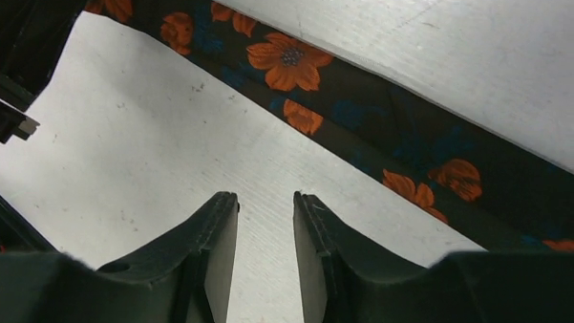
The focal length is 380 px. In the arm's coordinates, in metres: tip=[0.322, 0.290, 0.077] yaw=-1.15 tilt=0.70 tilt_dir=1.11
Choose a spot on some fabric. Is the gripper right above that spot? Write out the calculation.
Fabric: pixel (492, 190)
Going straight down, the gripper lands at: (319, 133)
Offset right in the picture ~ 0.085 m
Offset up in the picture ~ -0.011 m
Picture right, in the arm's axes = (cos(yaw), sin(yaw)) = (cos(-1.15), sin(-1.15)) = (0.408, -0.913)
Picture up, in the arm's axes = (-sin(yaw), cos(yaw)) = (0.913, 0.408)
Move = offset right * picture right + offset up * picture up = 0.085 * (0.408, -0.913) + (-0.011) * (0.913, 0.408) = (0.025, -0.082) m
Target = tip + move = (0.322, 0.290) + (0.025, -0.082) = (0.347, 0.208) m
Distance to move = sqrt(0.025**2 + (-0.082)**2) = 0.086 m
Lined up (within 0.02 m)? 0.086 >= 0.02, so no
